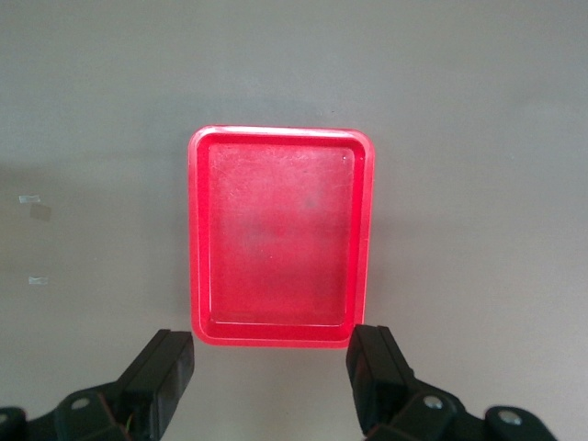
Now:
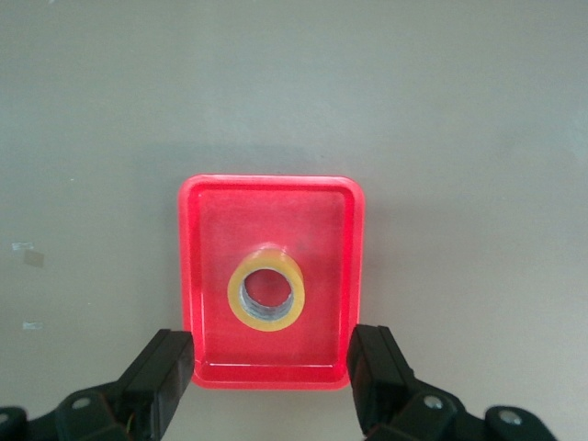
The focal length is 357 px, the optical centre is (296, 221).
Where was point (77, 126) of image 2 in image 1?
[87, 76]
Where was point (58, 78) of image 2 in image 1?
[68, 26]
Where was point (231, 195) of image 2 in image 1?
[241, 149]
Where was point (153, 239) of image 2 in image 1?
[161, 193]
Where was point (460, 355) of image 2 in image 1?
[467, 316]
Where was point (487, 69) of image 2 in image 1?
[500, 25]
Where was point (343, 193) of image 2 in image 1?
[353, 148]
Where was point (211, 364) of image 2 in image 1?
[217, 322]
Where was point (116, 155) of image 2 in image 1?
[125, 107]
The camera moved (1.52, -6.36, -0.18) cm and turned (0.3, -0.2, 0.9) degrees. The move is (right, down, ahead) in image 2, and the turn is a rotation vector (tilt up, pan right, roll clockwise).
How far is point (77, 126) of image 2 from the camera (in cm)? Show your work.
Match in image 1: (87, 76)
Lens distortion: small
With the camera's turn undone = (87, 76) rotated by (-0.3, 0.2, -0.9) degrees = (87, 82)
Parallax in y = 82 - 126 = -44 px
Pixels from centre = 82 - 221 = -139 px
Depth = (focal length * move down - pixels from centre * move ahead) / parallax = (357 * (-6.36) - (-139) * (-0.18)) / (-44) = (-2270.52 - 25.02) / (-44) = -2295.54 / (-44) = 52.2 cm
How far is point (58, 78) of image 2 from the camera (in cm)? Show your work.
Match in image 1: (68, 26)
Lens distortion: small
With the camera's turn undone = (68, 26) rotated by (-0.3, 0.2, -0.9) degrees = (67, 32)
Parallax in y = 32 - 78 = -46 px
Pixels from centre = 32 - 221 = -189 px
Depth = (focal length * move down - pixels from centre * move ahead) / parallax = (357 * (-6.36) - (-189) * (-0.18)) / (-46) = (-2270.52 - 34.02) / (-46) = -2304.54 / (-46) = 50.1 cm
